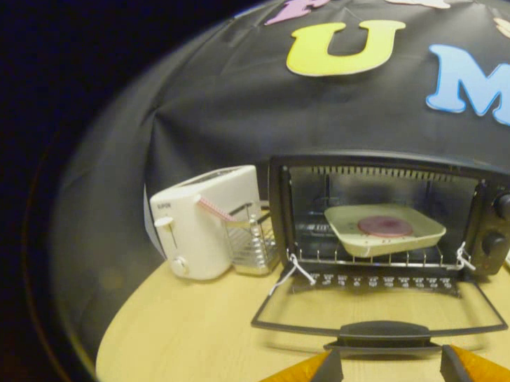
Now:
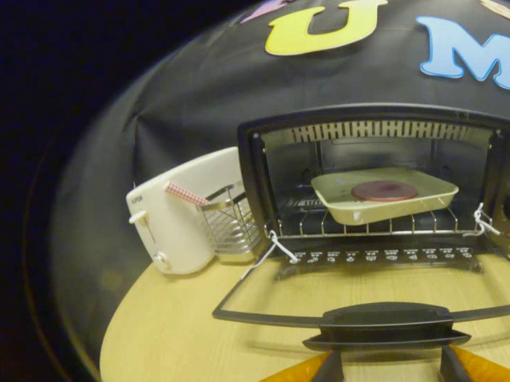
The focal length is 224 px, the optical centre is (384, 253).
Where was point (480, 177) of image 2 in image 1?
[465, 220]
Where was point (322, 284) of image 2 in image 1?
[330, 300]
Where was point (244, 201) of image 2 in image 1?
[267, 224]
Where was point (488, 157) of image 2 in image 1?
[472, 203]
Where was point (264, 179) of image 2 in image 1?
[288, 207]
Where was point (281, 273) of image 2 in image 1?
[295, 288]
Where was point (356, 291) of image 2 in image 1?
[358, 308]
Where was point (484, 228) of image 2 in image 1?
[463, 264]
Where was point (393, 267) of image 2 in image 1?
[388, 290]
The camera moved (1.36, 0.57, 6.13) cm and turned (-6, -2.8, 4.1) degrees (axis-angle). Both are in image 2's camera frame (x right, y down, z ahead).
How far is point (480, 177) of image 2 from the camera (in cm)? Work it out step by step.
Match in image 1: (465, 220)
Lens distortion: too large to triangulate
Depth by eye ≈ 24.2 cm
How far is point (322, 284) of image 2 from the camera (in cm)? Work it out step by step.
Match in image 1: (330, 300)
Lens distortion: too large to triangulate
Depth by eye ≈ 24.9 cm
